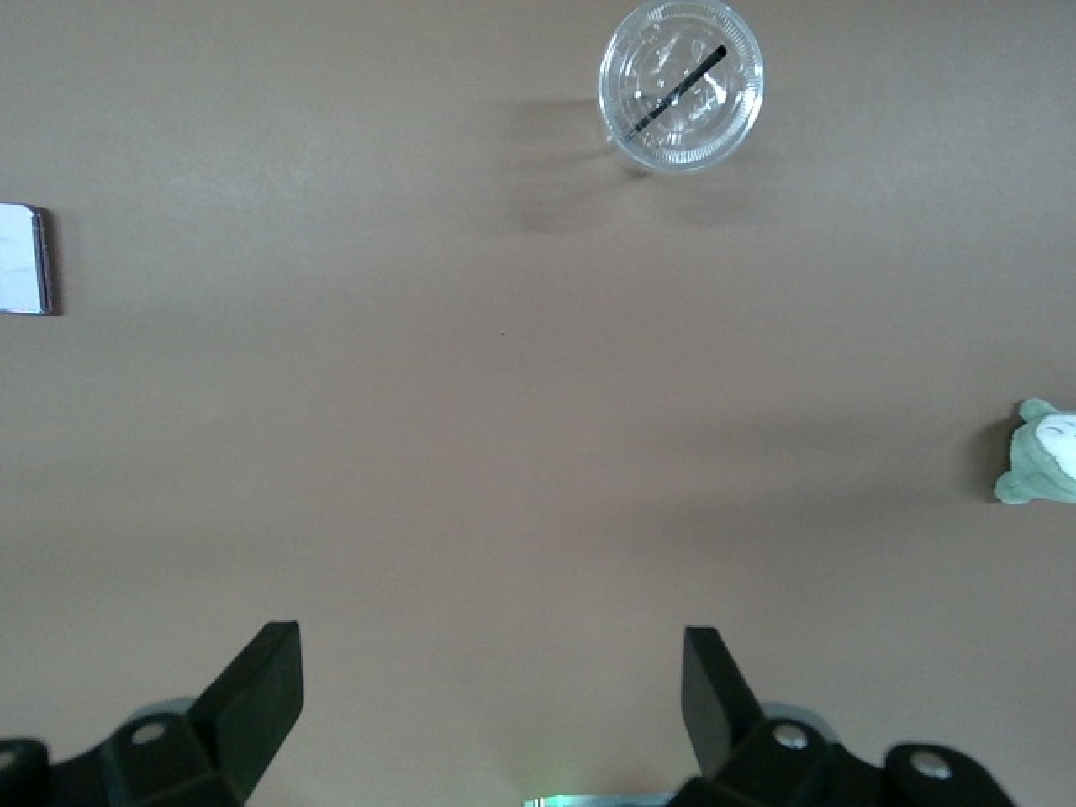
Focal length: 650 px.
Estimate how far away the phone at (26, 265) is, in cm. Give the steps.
Actual size ≈ 8.5 cm
Edges: (26, 205), (26, 313)
Apparent size = 313 - 205 = 108 px
Distance = focal length · actual size / apparent size = 650 · 8.5 / 108 = 51.2 cm
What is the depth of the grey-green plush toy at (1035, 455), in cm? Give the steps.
Actual size ≈ 8.6 cm
Edges: (1035, 399), (1035, 496)
Apparent size = 496 - 399 = 97 px
Distance = focal length · actual size / apparent size = 650 · 8.6 / 97 = 57.6 cm
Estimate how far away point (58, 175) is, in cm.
52.0
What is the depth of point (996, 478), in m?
0.584
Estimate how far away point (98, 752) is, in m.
0.104
